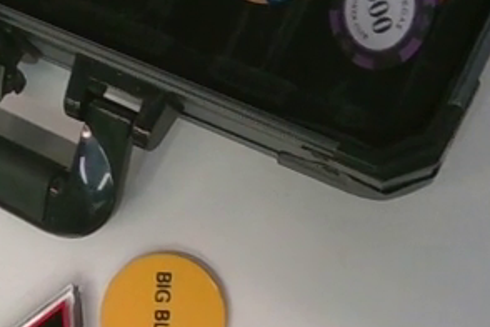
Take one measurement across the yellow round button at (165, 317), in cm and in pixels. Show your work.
Actual span ≈ 4.7 cm
Edges: (102, 317), (225, 317)
Span in the image = 225 − 102 = 123 px
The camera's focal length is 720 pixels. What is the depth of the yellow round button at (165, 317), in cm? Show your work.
Distance from the camera = focal length × actual span ÷ span in the image = 720 × 4.7 ÷ 123 = 27.5 cm
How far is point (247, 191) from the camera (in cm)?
26.6
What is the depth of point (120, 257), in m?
0.28
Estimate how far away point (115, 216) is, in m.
0.28
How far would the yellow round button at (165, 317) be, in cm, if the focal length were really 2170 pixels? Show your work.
Distance from the camera = focal length × actual span ÷ span in the image = 2170 × 4.7 ÷ 123 = 82.9 cm
